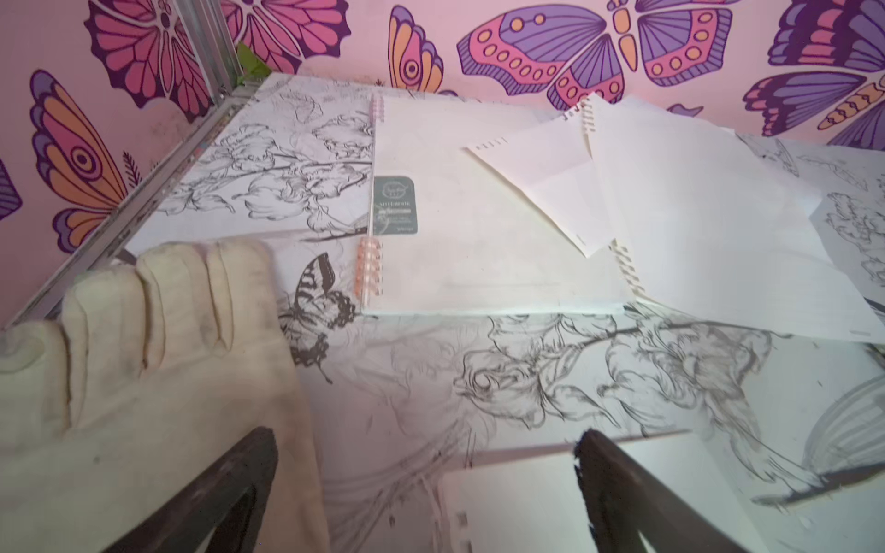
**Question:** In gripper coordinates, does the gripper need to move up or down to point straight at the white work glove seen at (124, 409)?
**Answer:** Down.

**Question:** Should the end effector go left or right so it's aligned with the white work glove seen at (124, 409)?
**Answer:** Left.

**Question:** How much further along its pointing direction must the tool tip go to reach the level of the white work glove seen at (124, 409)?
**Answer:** Approximately 3.4 centimeters.

